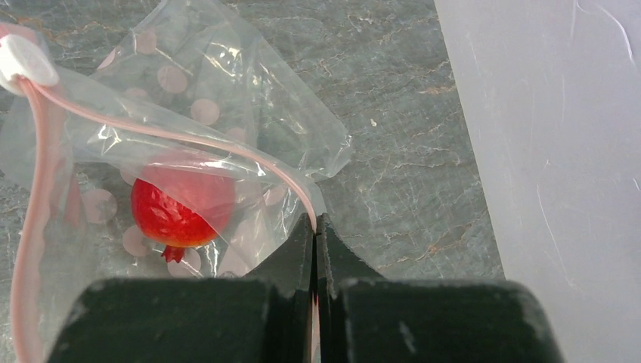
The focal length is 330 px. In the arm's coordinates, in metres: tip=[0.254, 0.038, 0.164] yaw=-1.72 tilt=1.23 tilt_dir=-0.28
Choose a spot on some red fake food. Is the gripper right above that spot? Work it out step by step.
Red fake food: at (179, 226)
Where the gripper would land: (254, 253)
Error right in the image ≈ -0.061 m
Error up in the image ≈ 0.010 m
Image right, in the arm's axes = (cos(yaw), sin(yaw)) = (cos(-1.72), sin(-1.72)) = (-0.149, -0.989)
Image up, in the arm's axes = (-sin(yaw), cos(yaw)) = (0.989, -0.149)
Move = error right × image right + error up × image up = -0.061 × (-0.149, -0.989) + 0.010 × (0.989, -0.149) = (0.019, 0.059) m
Target = tip + move = (0.254, 0.038) + (0.019, 0.059) = (0.273, 0.097) m
Length of the move = √(0.019² + 0.059²) = 0.062 m
Lined up (within 0.02 m)? 0.062 ≥ 0.02, so no
